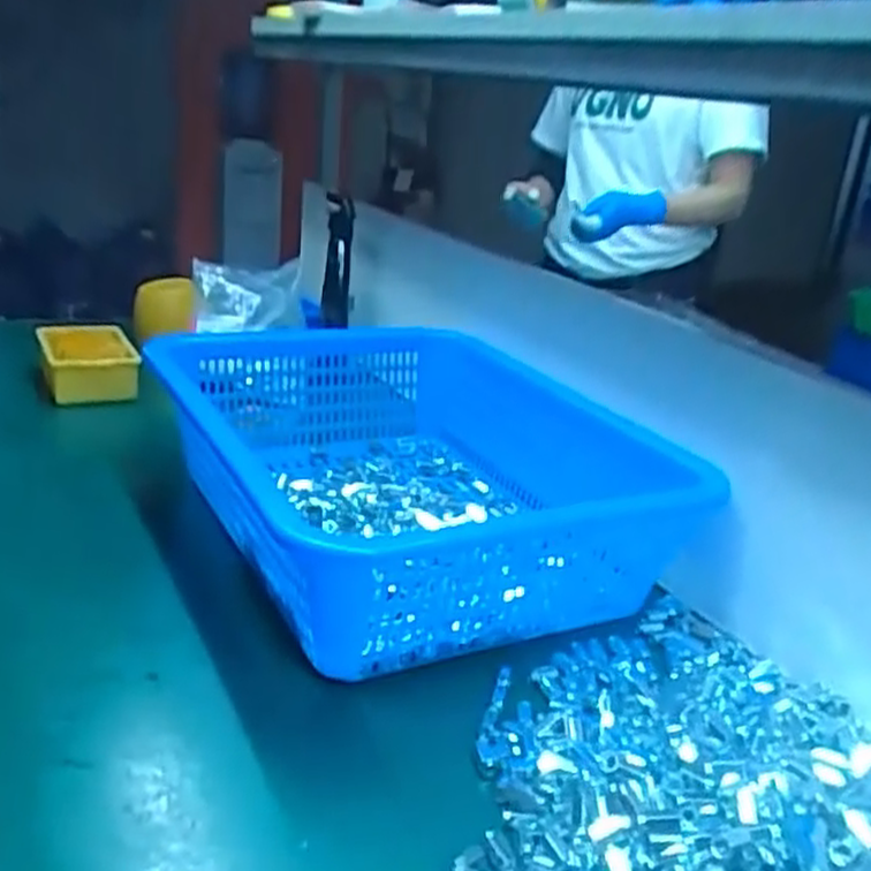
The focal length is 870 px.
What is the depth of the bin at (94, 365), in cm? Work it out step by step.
Opposite edges: (41, 363), (141, 363)
Physical size ≈ 12.0 cm
Apparent size = 141 - 41 = 100 px
Depth = focal length * physical size / apparent size = 870 * 12.0 / 100 = 104.4 cm
